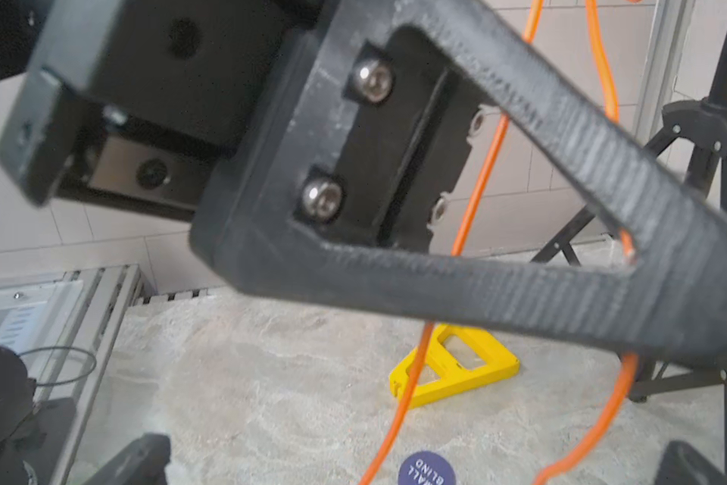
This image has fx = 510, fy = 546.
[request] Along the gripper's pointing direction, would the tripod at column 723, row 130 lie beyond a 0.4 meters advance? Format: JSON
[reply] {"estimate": false}
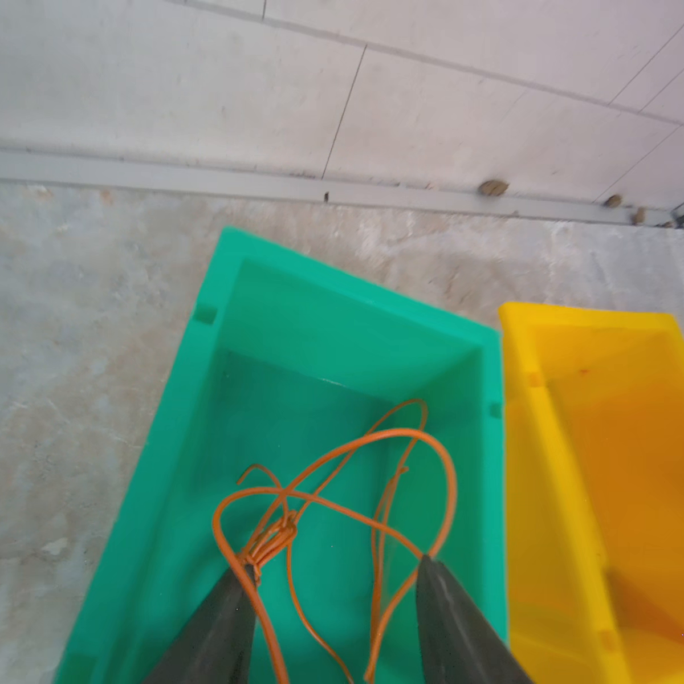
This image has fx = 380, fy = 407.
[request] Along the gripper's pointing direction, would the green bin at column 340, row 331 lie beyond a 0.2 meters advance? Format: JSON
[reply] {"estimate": false}
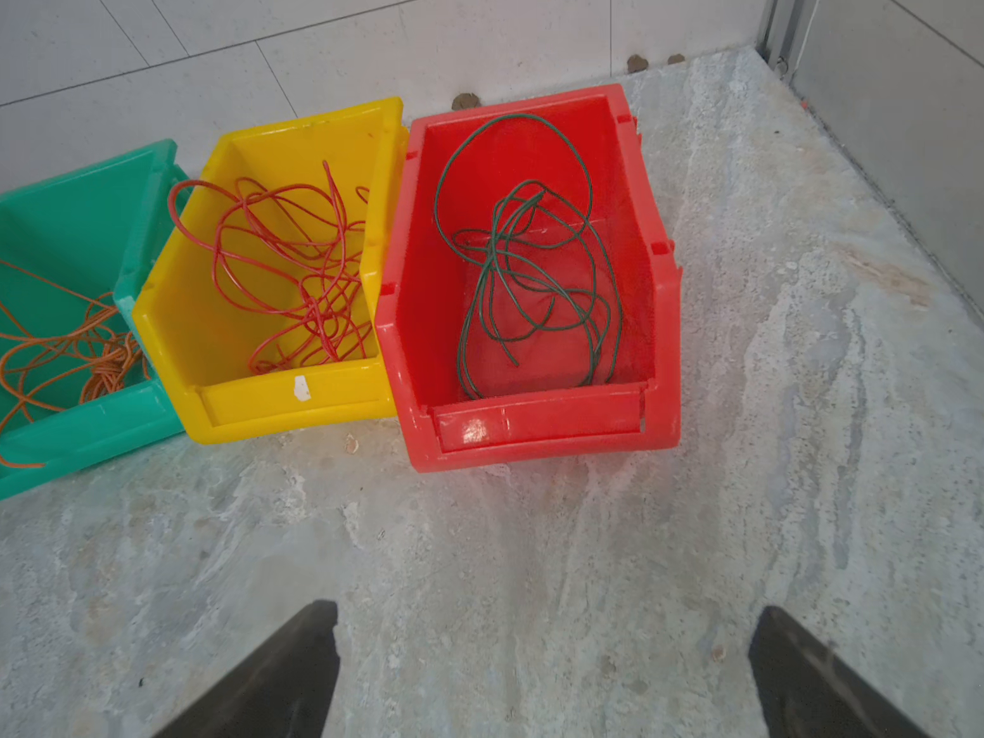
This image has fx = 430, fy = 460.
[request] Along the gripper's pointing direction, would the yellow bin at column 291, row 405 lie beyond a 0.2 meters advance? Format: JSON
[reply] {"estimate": false}
